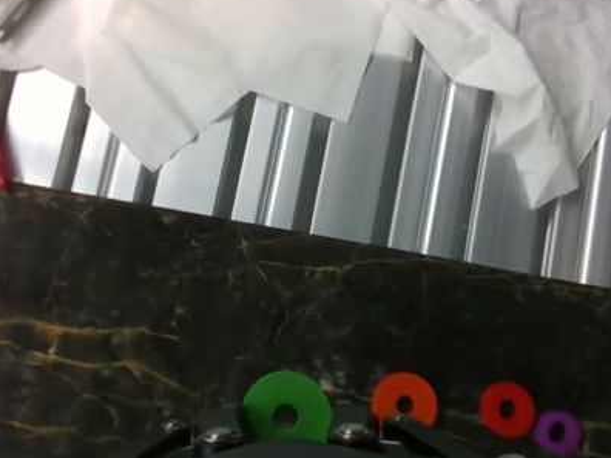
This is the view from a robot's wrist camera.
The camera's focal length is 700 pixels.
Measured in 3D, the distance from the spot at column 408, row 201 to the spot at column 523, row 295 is 7.3 centimeters.
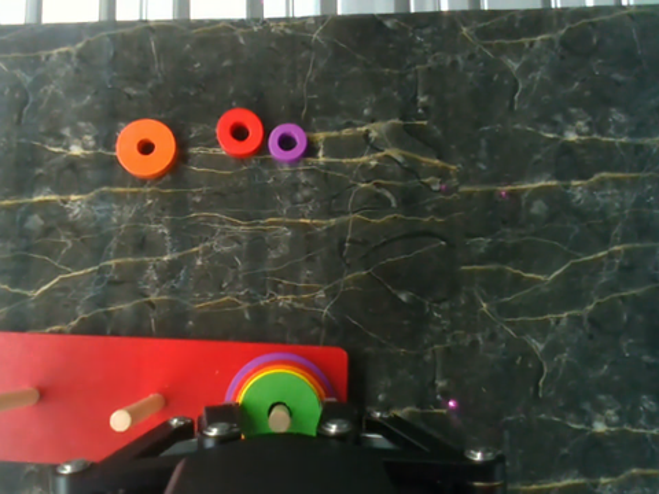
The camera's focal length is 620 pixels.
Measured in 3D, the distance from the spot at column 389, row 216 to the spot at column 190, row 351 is 12.2 centimeters.
